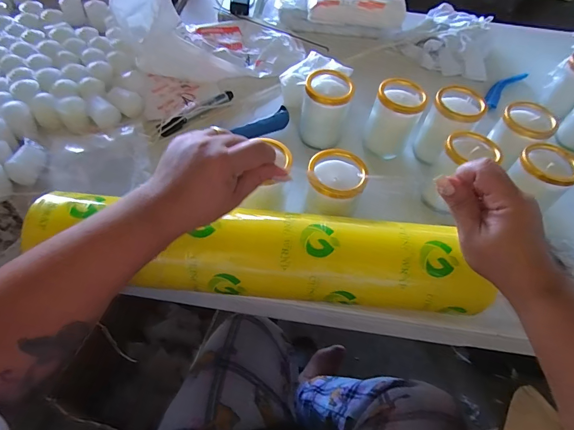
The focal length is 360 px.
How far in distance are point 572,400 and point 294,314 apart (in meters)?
0.262

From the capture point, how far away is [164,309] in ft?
3.359

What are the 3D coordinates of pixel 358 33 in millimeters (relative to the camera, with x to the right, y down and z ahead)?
(147, -377, 789)

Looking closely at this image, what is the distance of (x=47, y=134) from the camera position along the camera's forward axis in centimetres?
53.4

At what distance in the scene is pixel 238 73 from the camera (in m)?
0.653

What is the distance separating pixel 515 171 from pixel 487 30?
0.437 metres

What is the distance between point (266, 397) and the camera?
0.502 meters

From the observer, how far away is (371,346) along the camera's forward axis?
3.540 feet

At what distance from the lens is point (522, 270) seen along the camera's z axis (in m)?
0.286

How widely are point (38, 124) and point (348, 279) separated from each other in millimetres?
493

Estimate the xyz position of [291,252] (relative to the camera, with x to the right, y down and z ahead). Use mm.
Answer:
(4, 38, 357)

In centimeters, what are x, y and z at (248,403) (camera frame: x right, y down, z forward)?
(-5.3, 25.8, 47.9)

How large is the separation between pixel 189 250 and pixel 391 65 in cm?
59.0

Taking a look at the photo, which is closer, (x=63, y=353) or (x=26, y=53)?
(x=63, y=353)

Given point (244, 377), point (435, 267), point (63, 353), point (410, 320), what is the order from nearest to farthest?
point (63, 353)
point (435, 267)
point (410, 320)
point (244, 377)

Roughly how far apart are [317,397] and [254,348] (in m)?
0.259

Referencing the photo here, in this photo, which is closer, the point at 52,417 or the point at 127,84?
the point at 127,84

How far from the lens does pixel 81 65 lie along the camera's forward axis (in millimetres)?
580

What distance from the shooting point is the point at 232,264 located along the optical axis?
356 mm

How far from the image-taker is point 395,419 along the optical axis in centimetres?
51.9

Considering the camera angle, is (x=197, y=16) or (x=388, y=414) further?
(x=197, y=16)

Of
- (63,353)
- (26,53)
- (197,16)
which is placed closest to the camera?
(63,353)

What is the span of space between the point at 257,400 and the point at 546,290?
0.375 metres
